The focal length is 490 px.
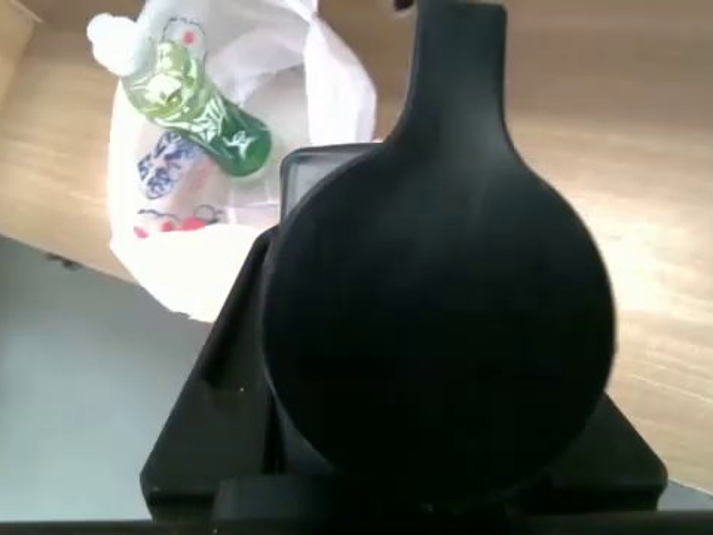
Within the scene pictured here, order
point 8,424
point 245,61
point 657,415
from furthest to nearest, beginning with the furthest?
point 8,424
point 245,61
point 657,415

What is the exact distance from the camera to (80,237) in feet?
1.947

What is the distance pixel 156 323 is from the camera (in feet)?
4.279

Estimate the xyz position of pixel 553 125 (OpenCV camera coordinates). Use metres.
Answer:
(0.174, -0.127, 0.442)

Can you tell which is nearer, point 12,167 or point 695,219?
point 695,219

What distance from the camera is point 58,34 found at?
67.9 cm

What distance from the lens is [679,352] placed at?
39.8 centimetres

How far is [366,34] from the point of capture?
520 millimetres

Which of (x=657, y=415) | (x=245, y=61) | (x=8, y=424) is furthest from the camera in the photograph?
(x=8, y=424)

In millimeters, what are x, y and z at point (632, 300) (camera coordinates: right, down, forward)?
(224, 27, 409)

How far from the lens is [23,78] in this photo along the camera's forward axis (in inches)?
27.22

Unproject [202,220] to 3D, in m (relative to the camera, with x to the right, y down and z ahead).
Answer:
(-0.179, -0.054, 0.549)

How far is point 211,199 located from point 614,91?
41.7 cm

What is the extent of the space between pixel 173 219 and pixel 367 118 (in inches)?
10.06

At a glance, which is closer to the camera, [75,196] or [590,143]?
[590,143]

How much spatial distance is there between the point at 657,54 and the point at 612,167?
0.339 ft

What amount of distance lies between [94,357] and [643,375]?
1399 mm

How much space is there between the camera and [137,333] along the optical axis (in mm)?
1324

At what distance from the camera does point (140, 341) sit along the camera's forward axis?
4.314ft

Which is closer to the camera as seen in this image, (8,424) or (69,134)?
(69,134)

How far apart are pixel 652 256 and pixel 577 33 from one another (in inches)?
8.27

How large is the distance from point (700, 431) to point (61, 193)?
2.404 ft

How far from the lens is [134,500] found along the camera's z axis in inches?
49.55
